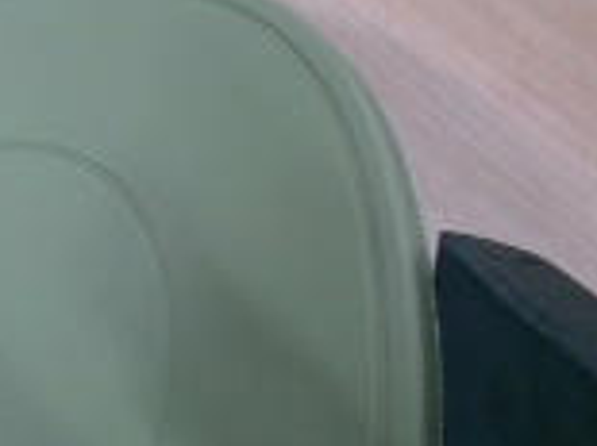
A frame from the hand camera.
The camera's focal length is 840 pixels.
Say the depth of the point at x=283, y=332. 10.9 centimeters
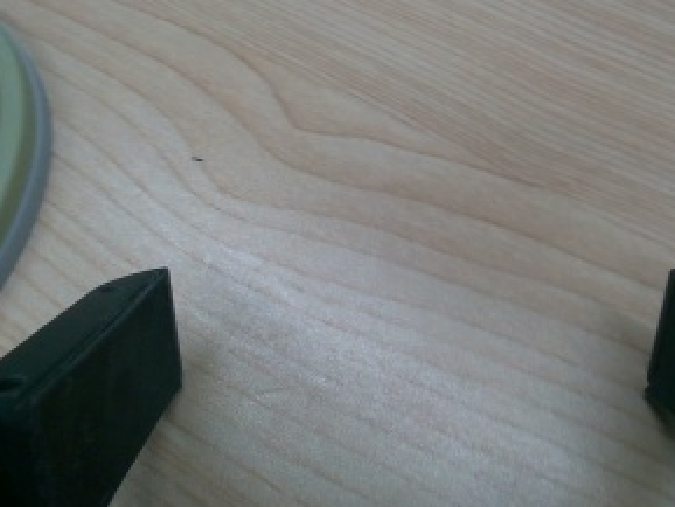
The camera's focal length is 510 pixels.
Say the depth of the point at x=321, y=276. 10.7 centimeters
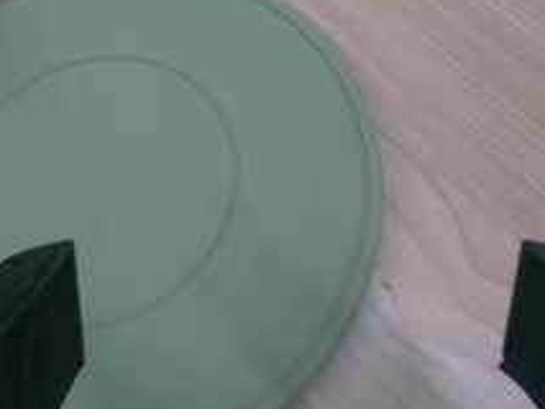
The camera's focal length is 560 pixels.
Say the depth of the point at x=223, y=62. 17.3 centimeters
